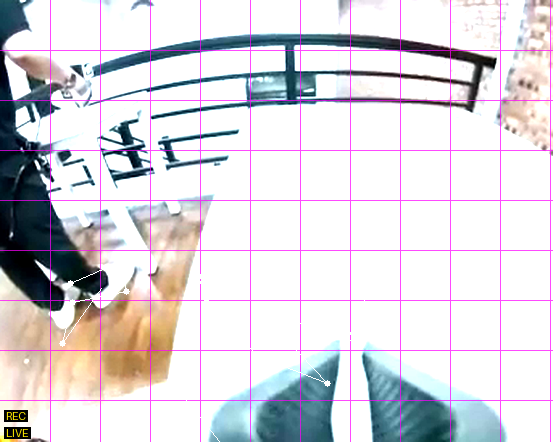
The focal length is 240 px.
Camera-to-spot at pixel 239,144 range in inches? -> That's 14.3in.
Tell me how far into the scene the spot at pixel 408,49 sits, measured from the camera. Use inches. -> Approximately 45.9in.
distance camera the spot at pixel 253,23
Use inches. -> Looks like 175.7in.
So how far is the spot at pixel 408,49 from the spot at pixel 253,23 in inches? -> About 186.8in apart.
